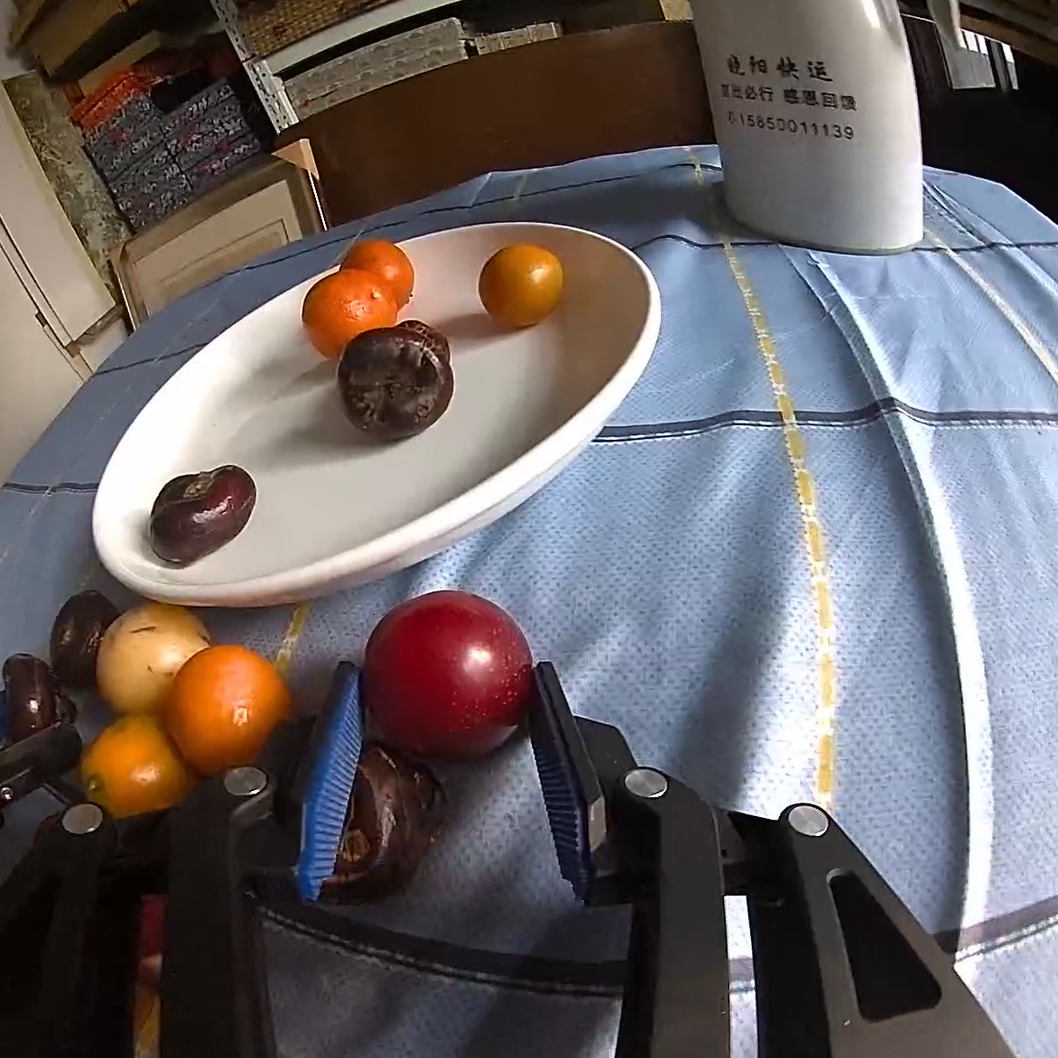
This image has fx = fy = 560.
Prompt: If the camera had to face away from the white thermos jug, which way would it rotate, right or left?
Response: left

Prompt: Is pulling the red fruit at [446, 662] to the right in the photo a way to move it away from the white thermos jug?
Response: no

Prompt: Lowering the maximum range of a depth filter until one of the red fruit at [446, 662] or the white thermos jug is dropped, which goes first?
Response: the white thermos jug

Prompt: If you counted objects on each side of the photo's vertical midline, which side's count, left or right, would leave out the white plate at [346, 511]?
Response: right

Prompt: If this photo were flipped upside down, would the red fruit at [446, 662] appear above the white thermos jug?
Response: yes

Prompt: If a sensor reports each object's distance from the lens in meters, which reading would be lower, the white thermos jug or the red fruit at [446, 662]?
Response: the red fruit

